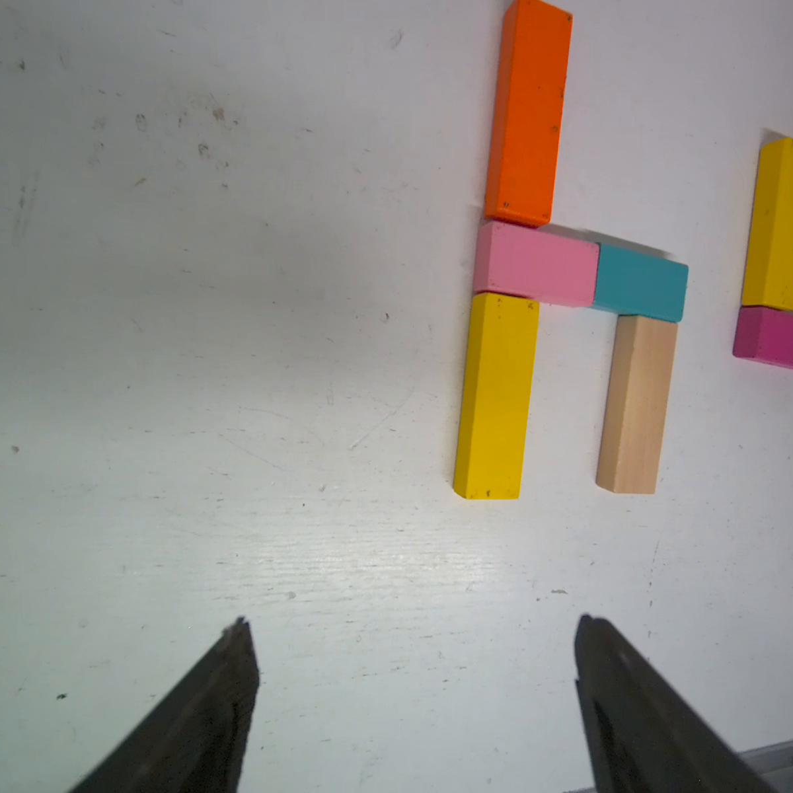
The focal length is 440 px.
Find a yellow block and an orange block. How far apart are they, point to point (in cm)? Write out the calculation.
Yellow block: pixel (490, 436), depth ≈ 20.6 cm
Orange block: pixel (525, 111), depth ≈ 19.7 cm
Gap across the image ≈ 13.7 cm
Depth gap = 20.6 - 19.7 = 0.9 cm
Total distance = sqrt(gap across the image^2 + depth gap^2) = sqrt(13.7^2 + 0.9^2) = 13.7 cm
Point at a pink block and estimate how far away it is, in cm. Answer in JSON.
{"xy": [534, 265], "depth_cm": 20.3}
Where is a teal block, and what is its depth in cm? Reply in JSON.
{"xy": [640, 285], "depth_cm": 22.5}
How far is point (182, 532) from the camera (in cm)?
18.0
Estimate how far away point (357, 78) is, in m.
0.184
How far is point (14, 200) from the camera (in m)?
0.152
